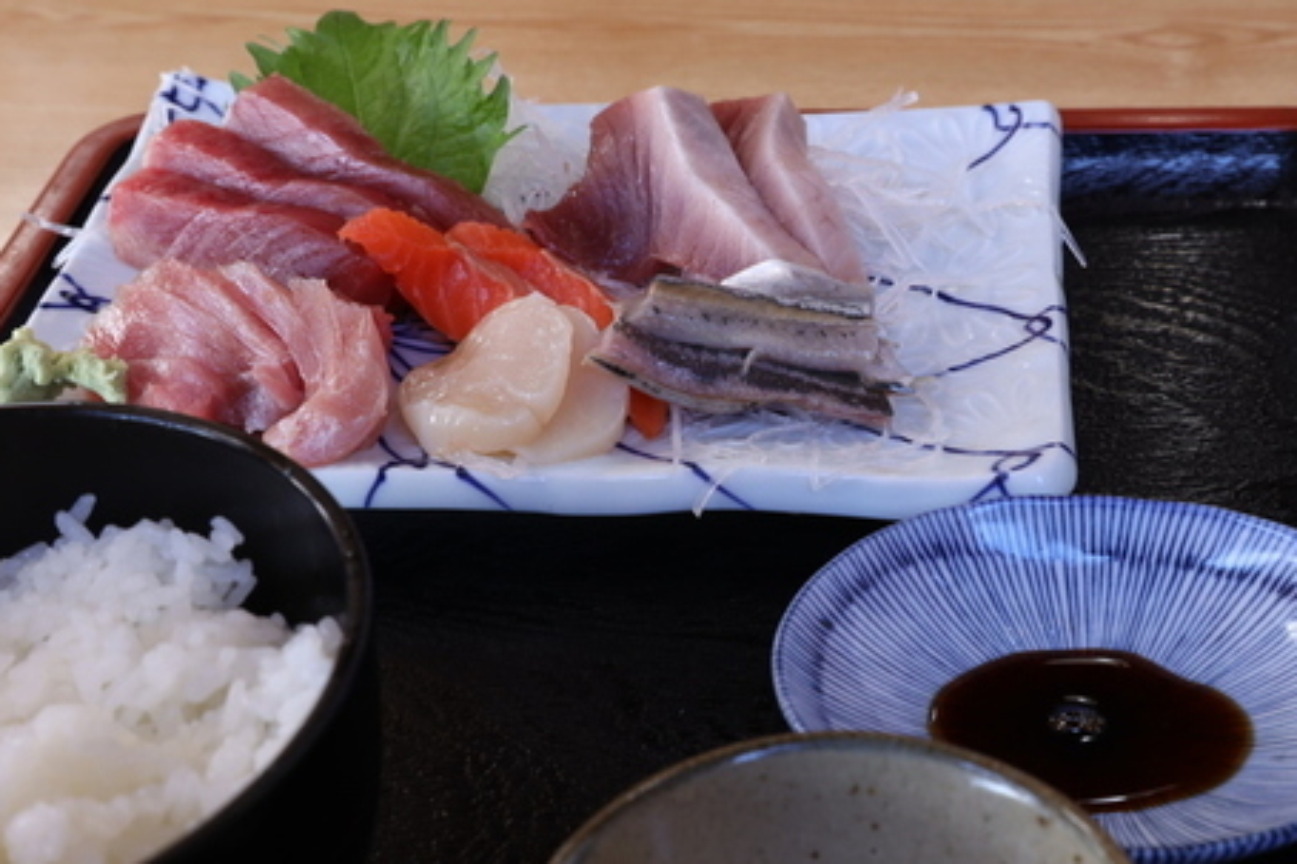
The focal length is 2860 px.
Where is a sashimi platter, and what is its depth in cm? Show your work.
Location: (574, 289)
Opposite edges: (61, 255), (1061, 323)
Size in pixels = sqrt((1061 - 61)**2 + (323 - 255)**2) = 1002 px
Physical size ~ 21.1 cm
Distance from the camera = focal length * physical size / size in pixels = 2860 * 21.1 / 1002 = 60.2 cm
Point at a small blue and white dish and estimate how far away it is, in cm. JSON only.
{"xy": [1155, 611], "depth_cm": 53.1}
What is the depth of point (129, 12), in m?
0.774
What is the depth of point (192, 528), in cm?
49.5
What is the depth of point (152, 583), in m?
0.485
